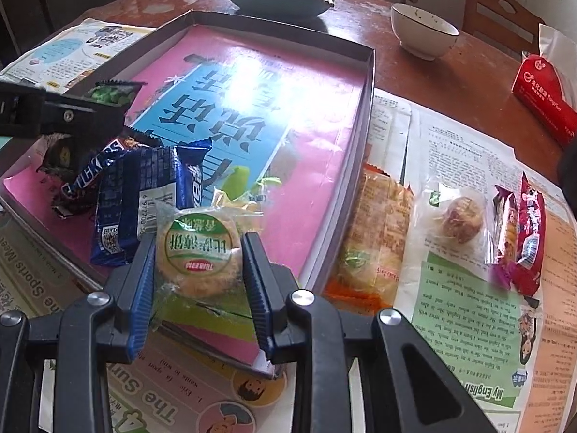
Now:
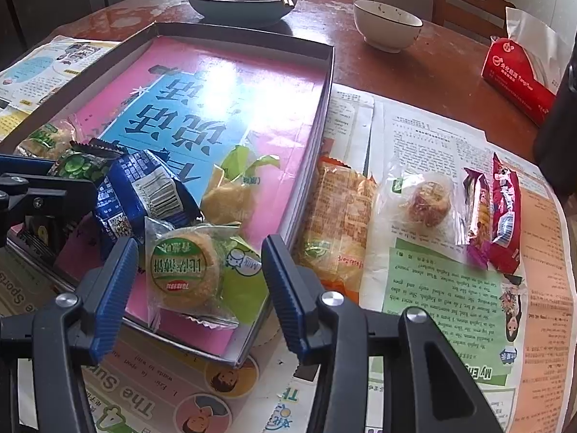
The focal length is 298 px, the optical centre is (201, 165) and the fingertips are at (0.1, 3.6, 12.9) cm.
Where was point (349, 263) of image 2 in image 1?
[386, 275]
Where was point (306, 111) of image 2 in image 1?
[345, 113]
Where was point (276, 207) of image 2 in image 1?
[316, 211]
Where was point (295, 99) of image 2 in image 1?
[334, 100]
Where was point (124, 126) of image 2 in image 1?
[158, 115]
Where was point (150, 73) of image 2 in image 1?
[185, 62]
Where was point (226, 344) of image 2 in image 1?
[256, 352]
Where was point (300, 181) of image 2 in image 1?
[339, 186]
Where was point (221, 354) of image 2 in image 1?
[250, 362]
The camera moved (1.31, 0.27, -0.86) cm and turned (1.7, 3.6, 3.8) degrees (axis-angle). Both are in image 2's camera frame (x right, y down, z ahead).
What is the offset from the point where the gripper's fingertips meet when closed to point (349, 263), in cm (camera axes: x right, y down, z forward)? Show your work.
Match in image 1: (386, 275)
Lens distortion: too large to triangulate
Depth by eye ≈ 13.5 cm
Right of the camera ≈ 7.7 cm
Down from the camera ≈ 5.1 cm
Offset = (right, down, depth) − fingertips = (7.7, 5.1, 13.5) − (0.1, 3.6, 12.9) = (7.6, 1.5, 0.6) cm
Would closing now pinch that exact spot? no
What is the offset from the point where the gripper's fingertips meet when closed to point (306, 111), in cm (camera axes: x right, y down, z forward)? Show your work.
Match in image 1: (345, 113)
Lens distortion: too large to triangulate
Depth by eye ≈ 24.3 cm
Right of the camera ≈ 9.0 cm
Down from the camera ≈ -4.7 cm
Offset = (right, down, depth) − fingertips = (9.0, -4.7, 24.3) − (0.1, 3.6, 12.9) = (8.9, -8.3, 11.4) cm
Would closing now pinch that exact spot? no
